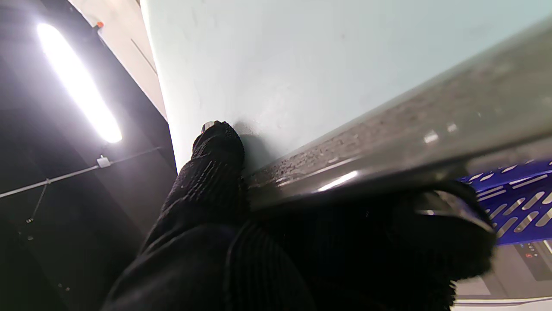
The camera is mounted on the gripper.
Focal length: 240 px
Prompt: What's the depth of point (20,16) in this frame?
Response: 2.15 meters.

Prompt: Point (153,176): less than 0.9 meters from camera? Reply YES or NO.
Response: NO.

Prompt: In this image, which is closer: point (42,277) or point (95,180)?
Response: Point (42,277).

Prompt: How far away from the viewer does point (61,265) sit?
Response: 1.59 meters.

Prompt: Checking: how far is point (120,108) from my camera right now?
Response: 2.16 meters.

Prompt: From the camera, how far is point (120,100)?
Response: 2.18 meters.

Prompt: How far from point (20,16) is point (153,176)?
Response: 2.01 meters.

